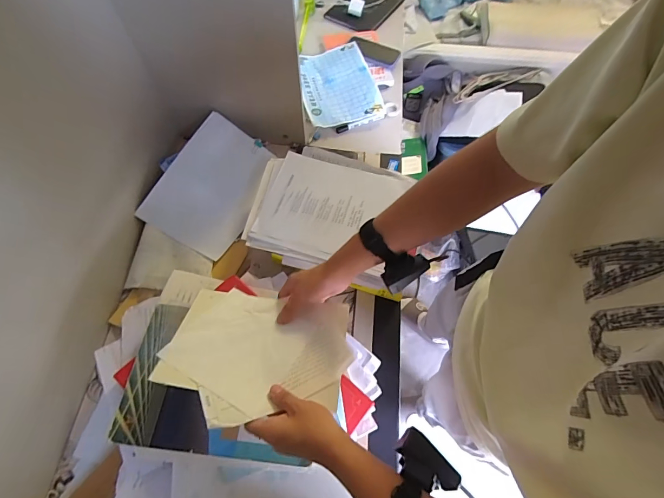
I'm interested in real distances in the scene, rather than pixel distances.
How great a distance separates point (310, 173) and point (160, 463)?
1.885ft

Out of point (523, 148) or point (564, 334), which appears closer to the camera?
point (564, 334)

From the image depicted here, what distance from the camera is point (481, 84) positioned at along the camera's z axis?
4.894 ft

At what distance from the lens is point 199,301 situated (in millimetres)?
583

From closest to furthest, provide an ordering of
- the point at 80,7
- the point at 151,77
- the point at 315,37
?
the point at 80,7, the point at 151,77, the point at 315,37

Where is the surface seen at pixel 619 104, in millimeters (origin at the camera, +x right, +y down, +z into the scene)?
(217, -109, 270)

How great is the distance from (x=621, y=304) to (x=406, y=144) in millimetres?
1337

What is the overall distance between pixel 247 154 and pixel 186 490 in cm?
66.0

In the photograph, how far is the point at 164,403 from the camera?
0.54 m

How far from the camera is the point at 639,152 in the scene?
241 millimetres

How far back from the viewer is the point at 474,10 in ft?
5.45

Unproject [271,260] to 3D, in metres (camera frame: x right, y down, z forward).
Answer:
(-0.129, 0.025, 0.770)

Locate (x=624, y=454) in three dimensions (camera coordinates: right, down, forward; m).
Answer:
(0.193, 0.135, 0.236)

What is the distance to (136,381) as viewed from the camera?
1.798 feet

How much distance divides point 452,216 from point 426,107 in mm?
1222

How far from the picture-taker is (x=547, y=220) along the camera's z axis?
0.34 m

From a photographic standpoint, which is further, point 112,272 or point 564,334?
point 112,272

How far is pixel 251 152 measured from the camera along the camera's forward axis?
0.85 meters

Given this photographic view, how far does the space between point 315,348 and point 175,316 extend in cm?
25.2

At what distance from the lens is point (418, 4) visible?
1672 mm

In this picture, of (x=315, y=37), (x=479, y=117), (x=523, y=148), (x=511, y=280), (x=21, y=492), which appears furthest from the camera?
(x=479, y=117)

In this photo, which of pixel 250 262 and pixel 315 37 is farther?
pixel 315 37

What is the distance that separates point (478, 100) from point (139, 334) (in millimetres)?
1446
